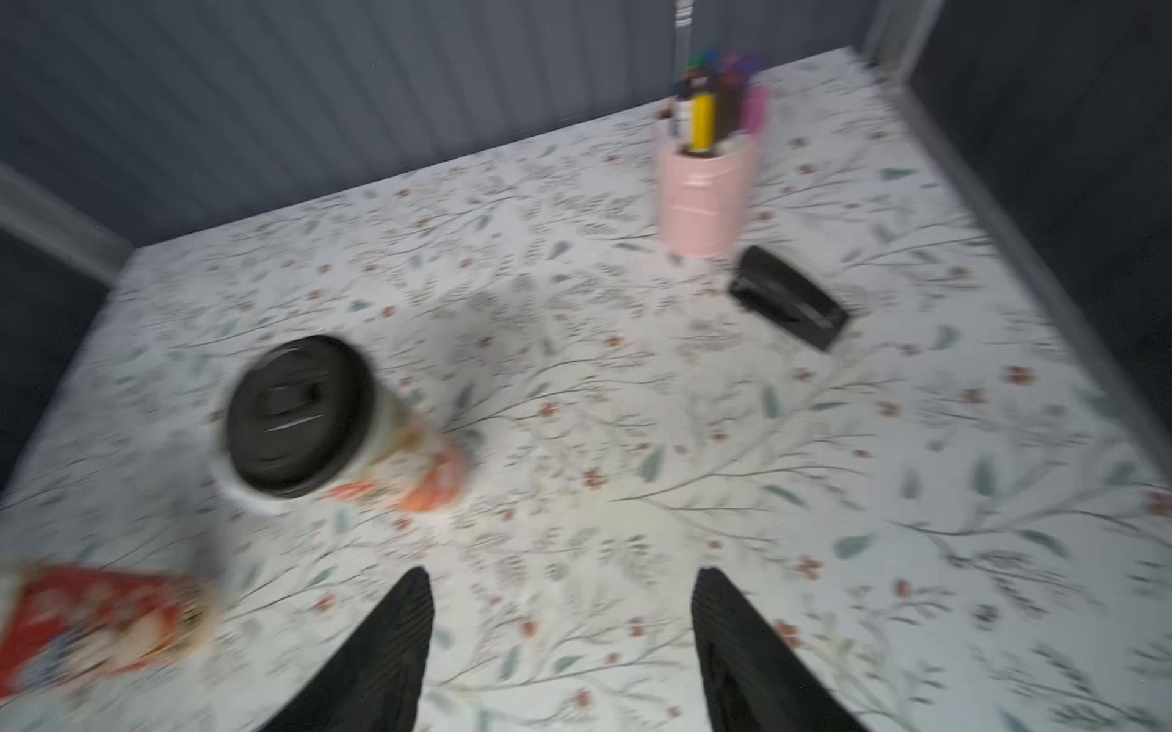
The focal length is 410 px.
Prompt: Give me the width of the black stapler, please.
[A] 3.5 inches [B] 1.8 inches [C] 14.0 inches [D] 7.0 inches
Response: B

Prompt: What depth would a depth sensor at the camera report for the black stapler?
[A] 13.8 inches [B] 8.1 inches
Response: A

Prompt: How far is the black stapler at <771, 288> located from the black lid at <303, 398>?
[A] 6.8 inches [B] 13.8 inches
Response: B

